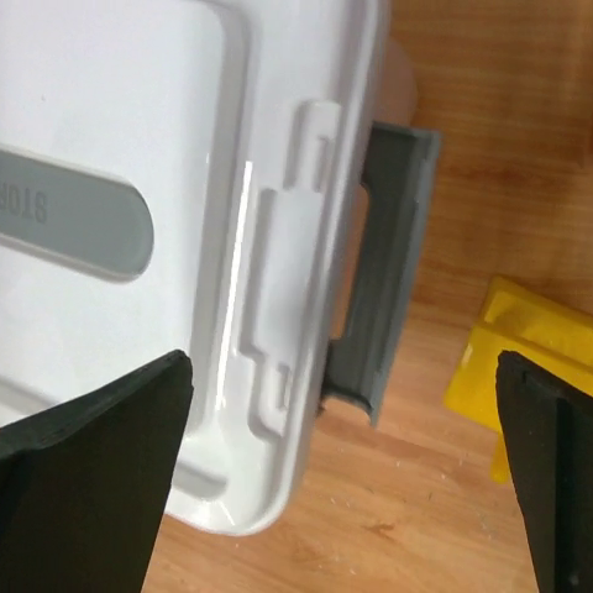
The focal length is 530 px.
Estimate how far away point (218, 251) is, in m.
0.167
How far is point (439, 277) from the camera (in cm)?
30.4
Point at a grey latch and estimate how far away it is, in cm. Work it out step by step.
Pixel: (403, 148)
Endpoints: (355, 404), (408, 128)
Span in the image = √((408 - 355)² + (404 - 128)²) = 281 px
True span ≈ 10.0 cm
Depth = focal length · true span / span in the image = 530 · 10.0 / 281 = 18.9 cm
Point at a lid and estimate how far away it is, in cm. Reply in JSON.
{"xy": [105, 155], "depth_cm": 16.9}
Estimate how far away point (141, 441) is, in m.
0.114
